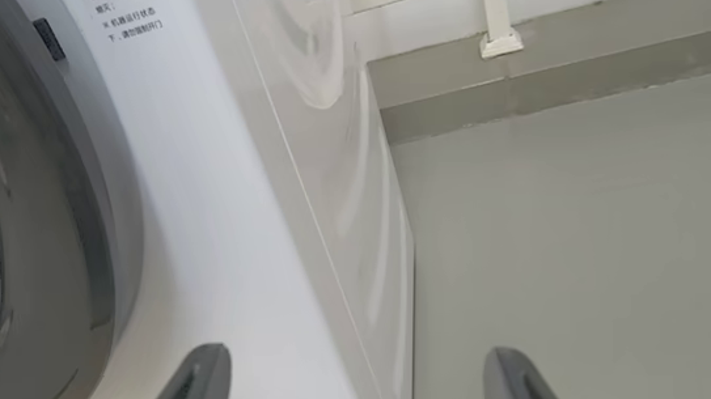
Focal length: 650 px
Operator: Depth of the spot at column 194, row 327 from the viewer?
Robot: 15.7in
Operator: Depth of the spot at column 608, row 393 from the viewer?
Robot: 22.0in
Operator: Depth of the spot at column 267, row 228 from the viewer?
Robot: 14.0in
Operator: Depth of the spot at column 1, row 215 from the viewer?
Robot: 12.4in
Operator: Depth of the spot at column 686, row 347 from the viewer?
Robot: 22.6in
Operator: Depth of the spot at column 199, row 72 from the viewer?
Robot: 12.3in
